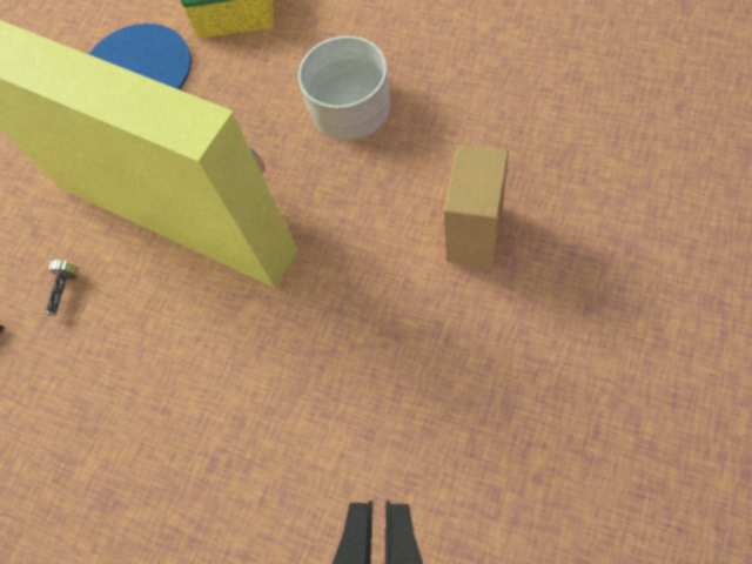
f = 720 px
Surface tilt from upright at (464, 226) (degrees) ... 0 deg
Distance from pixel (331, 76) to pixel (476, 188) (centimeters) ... 19.1 centimetres
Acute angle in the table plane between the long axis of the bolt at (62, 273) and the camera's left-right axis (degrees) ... 84 deg
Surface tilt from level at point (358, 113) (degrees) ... 90 deg
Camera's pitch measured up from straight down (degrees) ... 24 deg
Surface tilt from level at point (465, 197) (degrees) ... 0 deg
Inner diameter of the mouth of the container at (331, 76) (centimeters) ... 6.1 centimetres
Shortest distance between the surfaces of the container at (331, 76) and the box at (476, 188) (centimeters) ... 8.6 centimetres
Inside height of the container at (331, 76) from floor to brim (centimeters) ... 3.9 centimetres
